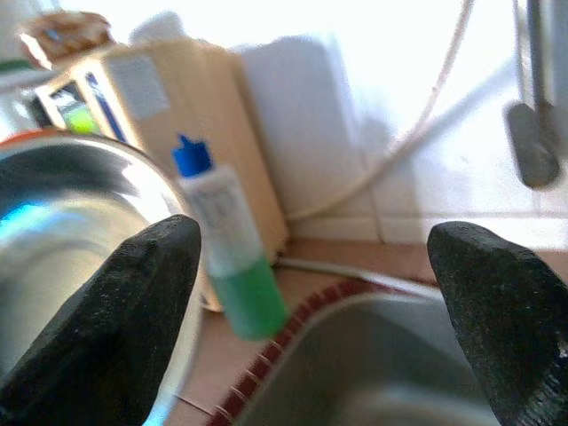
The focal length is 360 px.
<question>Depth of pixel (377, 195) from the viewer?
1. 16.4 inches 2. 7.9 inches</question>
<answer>1</answer>
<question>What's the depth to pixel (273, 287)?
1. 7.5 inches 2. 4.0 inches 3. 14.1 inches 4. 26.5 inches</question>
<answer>3</answer>
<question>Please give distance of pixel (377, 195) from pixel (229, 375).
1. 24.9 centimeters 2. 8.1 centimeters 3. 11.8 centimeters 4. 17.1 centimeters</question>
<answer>1</answer>
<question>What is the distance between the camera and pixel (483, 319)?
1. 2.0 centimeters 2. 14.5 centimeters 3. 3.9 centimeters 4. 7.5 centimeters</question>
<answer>4</answer>
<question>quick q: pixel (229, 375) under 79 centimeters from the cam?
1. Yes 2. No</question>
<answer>1</answer>
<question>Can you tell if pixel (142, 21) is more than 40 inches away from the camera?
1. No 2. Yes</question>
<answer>1</answer>
